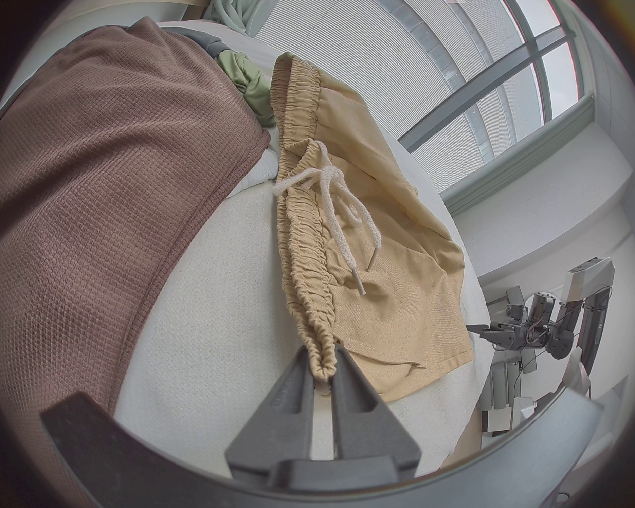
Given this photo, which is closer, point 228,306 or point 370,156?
point 228,306

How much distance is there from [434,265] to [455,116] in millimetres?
1476

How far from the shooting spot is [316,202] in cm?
13.9

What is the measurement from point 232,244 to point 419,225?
23.3 centimetres

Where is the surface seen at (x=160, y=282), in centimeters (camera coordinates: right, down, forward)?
(-6.8, 1.2, 6.0)

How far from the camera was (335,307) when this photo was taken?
0.343ft

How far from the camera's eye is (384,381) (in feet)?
0.352

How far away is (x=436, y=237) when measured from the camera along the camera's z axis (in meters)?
0.256

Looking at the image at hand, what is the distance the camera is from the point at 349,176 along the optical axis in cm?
16.9

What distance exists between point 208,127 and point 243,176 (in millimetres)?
39

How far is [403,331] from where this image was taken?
0.146m

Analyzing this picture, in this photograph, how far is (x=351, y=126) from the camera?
134 millimetres

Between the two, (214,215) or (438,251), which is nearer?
(214,215)

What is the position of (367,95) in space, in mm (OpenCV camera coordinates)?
(332, -1057, 900)

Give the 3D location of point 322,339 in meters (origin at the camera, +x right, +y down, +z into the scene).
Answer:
(0.002, 0.040, 0.077)

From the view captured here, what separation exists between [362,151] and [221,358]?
0.183 meters

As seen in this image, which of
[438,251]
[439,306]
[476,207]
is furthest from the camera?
[476,207]

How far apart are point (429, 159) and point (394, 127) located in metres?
0.431

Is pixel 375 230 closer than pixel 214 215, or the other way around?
pixel 214 215

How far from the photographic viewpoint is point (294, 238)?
108mm

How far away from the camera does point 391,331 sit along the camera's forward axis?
0.136 m

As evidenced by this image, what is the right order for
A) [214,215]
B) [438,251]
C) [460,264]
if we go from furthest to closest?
[460,264], [438,251], [214,215]

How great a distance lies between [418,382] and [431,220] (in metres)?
0.196
